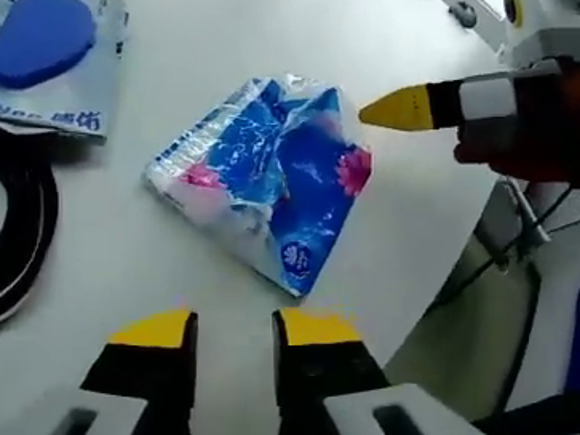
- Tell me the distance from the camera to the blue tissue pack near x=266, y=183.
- 156 millimetres
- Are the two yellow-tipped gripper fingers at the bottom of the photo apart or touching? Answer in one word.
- Apart
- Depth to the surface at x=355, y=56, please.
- 359 millimetres
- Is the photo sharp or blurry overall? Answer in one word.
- Blurry
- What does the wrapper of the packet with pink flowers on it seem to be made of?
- Thin, shiny plastic film
